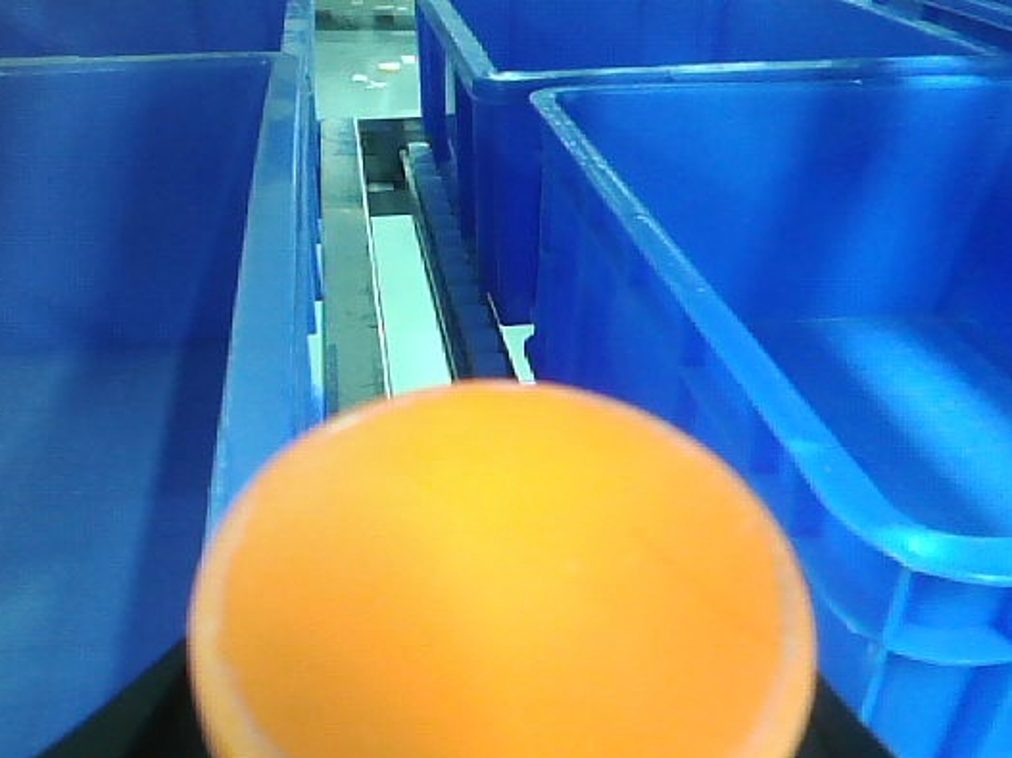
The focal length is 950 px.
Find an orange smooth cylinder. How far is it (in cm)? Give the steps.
Pixel: (506, 595)
Endpoints: (189, 650), (815, 650)
Size in pixels = 815 - 189 = 626 px
Real size ≈ 4.9 cm
Distance = focal length * real size / size in pixels = 950 * 4.9 / 626 = 7.4 cm
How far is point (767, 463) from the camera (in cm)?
25.8
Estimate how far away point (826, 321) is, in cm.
63.6
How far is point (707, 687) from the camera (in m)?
0.071
